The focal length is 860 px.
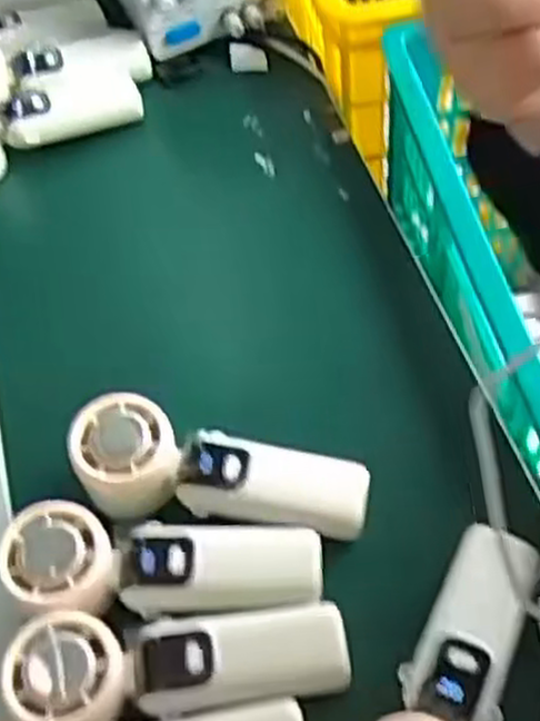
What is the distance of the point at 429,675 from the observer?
42.1 cm

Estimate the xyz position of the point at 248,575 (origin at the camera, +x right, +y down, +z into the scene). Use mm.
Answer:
(-11, 115, 465)

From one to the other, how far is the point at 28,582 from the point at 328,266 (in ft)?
1.037

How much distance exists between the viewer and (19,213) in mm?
682

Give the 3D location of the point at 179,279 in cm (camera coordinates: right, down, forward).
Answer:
(-6.9, -6.2, 66.7)

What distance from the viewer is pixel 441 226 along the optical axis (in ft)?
2.005

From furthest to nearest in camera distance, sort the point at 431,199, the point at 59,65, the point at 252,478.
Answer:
the point at 59,65 > the point at 431,199 > the point at 252,478

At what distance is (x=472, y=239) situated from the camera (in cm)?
52.2

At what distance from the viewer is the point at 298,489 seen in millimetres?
494

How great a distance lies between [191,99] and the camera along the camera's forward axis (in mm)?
711

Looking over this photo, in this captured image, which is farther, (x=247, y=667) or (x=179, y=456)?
(x=179, y=456)

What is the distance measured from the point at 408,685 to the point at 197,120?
462mm

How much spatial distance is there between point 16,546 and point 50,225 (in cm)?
29.6

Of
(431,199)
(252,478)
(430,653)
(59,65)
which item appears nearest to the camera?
(430,653)

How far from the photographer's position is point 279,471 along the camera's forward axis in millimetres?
496

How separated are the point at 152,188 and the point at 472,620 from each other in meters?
0.405

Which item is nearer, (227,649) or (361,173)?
(227,649)

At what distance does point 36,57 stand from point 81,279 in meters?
0.185

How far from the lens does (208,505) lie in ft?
1.610

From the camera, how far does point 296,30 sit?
74.3 centimetres

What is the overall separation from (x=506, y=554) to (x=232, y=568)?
0.485ft

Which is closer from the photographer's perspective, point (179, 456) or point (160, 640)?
point (160, 640)

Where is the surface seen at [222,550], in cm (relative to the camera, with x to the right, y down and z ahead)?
(-2.5, 10.2, 47.1)
